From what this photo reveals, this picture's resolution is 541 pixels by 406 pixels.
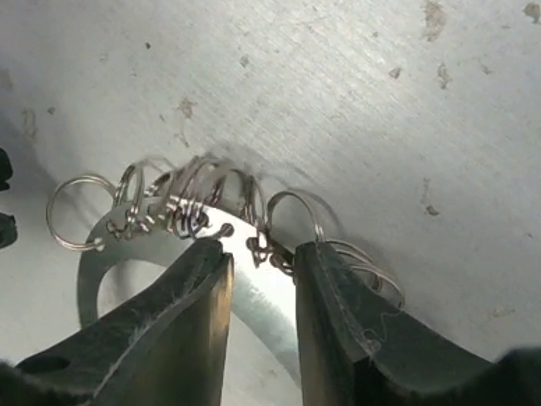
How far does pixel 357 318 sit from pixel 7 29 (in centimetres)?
15.4

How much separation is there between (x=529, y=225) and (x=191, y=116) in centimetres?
9.1

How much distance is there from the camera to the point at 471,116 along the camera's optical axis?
5.32 inches

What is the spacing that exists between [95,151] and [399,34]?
0.333 feet

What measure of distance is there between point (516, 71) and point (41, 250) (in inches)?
6.54

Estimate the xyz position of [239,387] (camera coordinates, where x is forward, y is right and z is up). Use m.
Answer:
(0.195, -0.010, -0.058)

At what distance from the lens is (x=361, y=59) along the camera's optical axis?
0.142 metres

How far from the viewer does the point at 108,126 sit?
18.3 centimetres

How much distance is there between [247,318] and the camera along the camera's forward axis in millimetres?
185

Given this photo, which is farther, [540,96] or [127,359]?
[540,96]

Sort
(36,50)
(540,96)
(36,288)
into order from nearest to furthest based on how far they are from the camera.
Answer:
(540,96), (36,50), (36,288)

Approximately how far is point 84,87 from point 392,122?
0.311 ft

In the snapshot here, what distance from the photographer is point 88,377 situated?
0.065 m

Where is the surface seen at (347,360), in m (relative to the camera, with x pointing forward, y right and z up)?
(0.075, 0.009, -0.019)

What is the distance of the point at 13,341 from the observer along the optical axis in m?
0.242

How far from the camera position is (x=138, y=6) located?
0.164m

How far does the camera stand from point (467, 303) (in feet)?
0.495

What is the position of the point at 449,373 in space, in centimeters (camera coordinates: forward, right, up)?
(6.9, 2.0, -1.9)

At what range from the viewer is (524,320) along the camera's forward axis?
0.146 m

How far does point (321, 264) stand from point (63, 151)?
0.112 m

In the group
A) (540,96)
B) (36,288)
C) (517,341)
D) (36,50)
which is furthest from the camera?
(36,288)

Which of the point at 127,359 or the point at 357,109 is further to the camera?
the point at 357,109

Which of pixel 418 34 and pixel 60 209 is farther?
pixel 60 209
